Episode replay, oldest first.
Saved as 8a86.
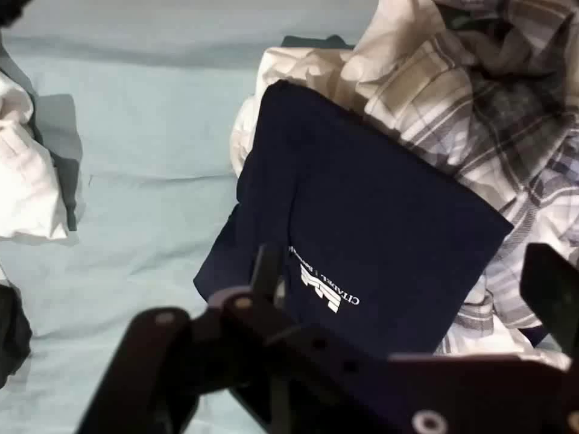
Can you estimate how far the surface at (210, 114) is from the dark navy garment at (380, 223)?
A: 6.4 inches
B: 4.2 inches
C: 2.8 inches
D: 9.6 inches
D
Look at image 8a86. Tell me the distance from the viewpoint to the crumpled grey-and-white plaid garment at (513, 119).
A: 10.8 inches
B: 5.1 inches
A
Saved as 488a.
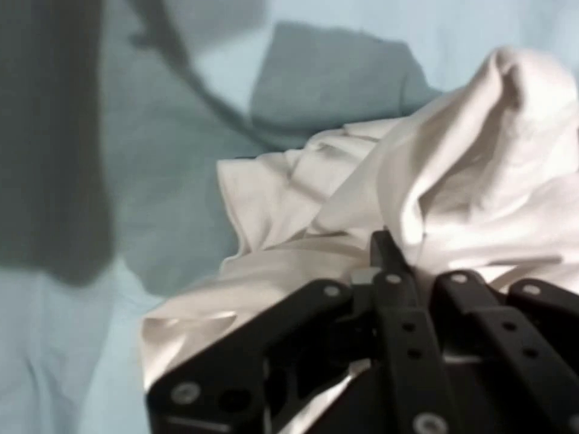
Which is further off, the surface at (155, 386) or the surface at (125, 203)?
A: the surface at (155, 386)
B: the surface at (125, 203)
B
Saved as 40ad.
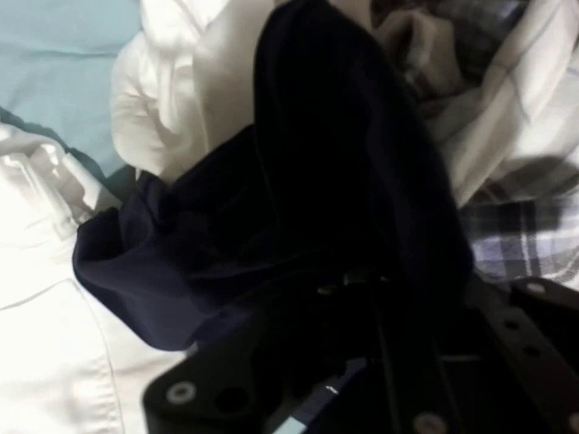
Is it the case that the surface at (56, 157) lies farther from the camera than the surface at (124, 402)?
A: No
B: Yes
A
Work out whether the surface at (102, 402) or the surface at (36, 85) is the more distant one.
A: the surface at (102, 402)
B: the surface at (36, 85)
A
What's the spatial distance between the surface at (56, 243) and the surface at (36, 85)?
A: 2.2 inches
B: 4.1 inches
B
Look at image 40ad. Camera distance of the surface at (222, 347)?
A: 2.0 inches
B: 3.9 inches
B
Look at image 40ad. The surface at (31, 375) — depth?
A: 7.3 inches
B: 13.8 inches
B
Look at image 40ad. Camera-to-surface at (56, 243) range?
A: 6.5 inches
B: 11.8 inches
B
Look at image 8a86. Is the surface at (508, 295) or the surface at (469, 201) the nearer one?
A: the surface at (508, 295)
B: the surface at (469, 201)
B
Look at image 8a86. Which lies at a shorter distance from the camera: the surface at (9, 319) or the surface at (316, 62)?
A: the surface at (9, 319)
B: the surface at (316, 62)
B
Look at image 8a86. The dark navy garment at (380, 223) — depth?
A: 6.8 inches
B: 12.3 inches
B
